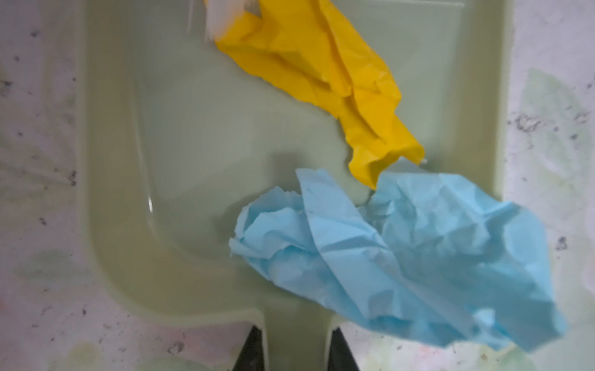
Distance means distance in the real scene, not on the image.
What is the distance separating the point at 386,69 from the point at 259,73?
0.042m

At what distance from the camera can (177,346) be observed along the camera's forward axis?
0.100 m

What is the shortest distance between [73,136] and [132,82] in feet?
0.088

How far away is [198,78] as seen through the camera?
89 mm

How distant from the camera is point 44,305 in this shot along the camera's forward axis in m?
0.094

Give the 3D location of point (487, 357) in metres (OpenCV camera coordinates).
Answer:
(0.083, 0.071, 0.112)

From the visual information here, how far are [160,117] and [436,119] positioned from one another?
0.325 feet

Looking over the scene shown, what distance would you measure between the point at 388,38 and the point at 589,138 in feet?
0.296

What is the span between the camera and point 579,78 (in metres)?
0.100

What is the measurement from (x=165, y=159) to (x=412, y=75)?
93 mm

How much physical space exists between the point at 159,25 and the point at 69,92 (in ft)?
0.122

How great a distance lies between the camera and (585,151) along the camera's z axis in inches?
4.08

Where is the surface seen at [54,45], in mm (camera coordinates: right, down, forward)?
(-80, -43, 85)

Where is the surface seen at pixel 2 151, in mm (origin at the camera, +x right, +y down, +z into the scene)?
(-101, -11, 87)

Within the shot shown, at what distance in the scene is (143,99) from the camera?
0.088 metres

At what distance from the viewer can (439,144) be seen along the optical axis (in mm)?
97

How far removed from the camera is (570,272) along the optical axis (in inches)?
4.33

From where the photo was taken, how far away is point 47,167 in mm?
89
